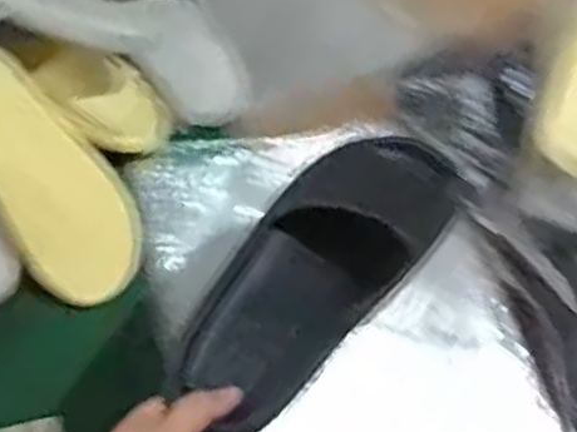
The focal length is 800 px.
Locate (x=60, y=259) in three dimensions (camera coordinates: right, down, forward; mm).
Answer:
(-205, 39, 707)

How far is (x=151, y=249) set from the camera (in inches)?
28.32

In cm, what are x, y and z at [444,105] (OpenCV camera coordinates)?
(14.5, -10.3, 77.1)

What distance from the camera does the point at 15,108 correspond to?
0.660 m

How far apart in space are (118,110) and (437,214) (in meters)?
0.316

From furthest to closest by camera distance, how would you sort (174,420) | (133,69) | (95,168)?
(133,69), (95,168), (174,420)

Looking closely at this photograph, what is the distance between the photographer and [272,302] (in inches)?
21.09

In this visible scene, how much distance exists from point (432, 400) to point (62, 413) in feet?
1.090

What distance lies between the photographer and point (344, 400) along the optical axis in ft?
2.417

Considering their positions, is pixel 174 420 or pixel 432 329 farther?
pixel 432 329

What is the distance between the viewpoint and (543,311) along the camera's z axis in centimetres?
73.2

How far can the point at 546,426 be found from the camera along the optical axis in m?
0.714

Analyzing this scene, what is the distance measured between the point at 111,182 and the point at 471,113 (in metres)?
0.336

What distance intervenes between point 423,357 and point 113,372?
28.3 cm

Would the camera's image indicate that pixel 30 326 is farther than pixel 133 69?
No

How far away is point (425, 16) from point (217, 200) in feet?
1.609

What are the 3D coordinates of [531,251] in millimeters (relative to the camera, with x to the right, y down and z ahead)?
(198, 29, 679)

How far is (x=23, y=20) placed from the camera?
0.704 metres

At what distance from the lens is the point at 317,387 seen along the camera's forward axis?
740 millimetres

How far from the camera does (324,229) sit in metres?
0.573

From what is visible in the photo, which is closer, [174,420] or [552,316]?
[174,420]

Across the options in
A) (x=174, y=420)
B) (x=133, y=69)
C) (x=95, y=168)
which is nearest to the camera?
(x=174, y=420)

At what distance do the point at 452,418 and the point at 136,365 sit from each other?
28.6cm
